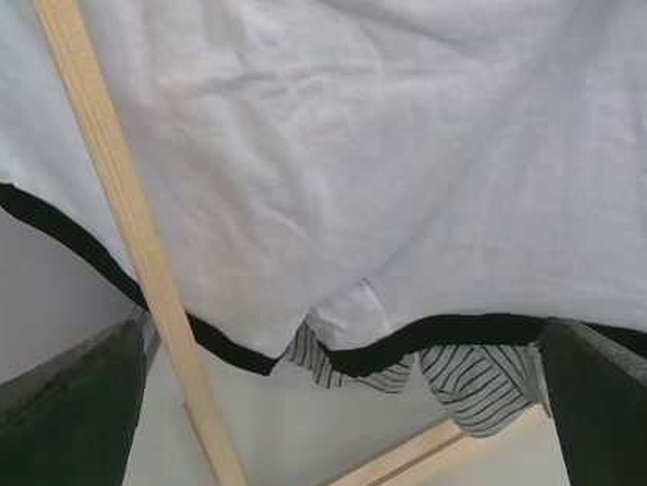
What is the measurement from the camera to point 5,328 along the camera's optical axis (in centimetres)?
50.6

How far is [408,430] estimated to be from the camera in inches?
19.57

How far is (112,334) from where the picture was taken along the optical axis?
13.3 centimetres

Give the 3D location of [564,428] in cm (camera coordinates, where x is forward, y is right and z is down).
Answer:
(13.1, 4.8, 3.7)

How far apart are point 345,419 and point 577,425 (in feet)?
1.318

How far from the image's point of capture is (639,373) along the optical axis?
0.104 meters

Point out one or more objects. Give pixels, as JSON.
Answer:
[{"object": "wooden rack", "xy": [108, 141]}]

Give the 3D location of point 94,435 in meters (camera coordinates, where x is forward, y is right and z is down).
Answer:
(0.120, -0.040, 0.034)

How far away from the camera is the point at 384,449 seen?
487 mm

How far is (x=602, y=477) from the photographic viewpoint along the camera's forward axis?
11.3 cm

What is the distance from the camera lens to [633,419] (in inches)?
3.91

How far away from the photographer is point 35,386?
4.14 inches
